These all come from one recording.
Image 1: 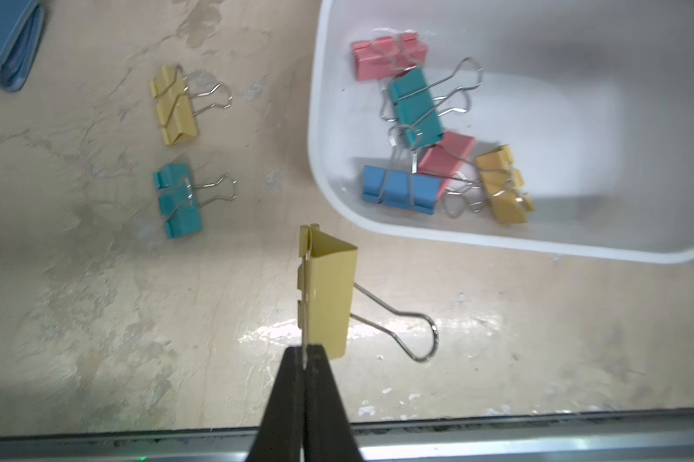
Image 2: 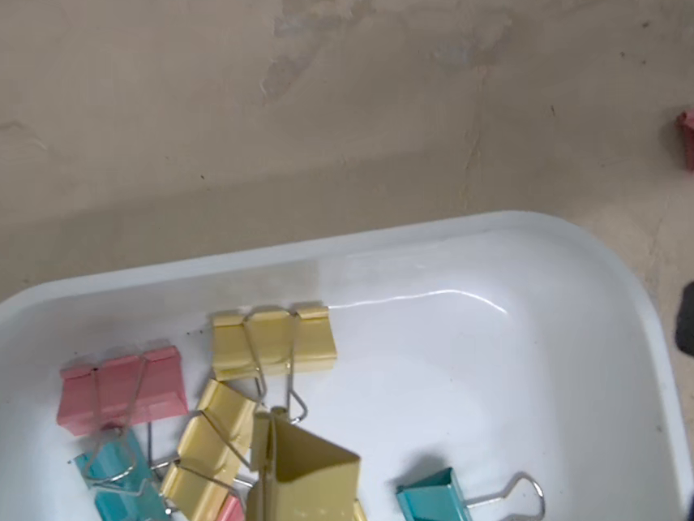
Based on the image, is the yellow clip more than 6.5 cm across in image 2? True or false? false
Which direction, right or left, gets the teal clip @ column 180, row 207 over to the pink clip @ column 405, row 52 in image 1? right
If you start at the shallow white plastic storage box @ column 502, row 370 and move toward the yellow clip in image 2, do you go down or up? down
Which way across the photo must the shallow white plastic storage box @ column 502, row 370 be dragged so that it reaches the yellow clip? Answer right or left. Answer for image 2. left
